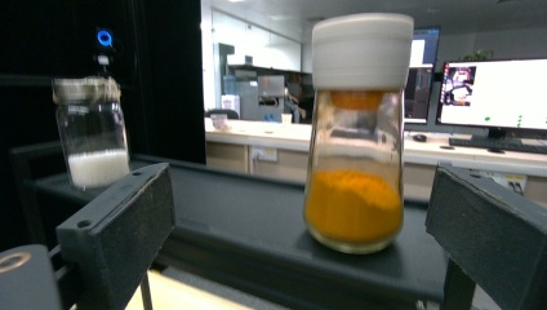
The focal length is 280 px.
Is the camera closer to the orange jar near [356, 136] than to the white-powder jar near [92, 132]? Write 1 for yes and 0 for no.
1

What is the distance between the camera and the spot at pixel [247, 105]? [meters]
4.937

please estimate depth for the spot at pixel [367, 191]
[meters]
0.155

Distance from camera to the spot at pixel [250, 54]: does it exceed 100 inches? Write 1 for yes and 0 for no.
1

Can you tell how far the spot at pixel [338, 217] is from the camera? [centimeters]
16.1

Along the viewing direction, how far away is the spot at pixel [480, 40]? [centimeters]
498.3

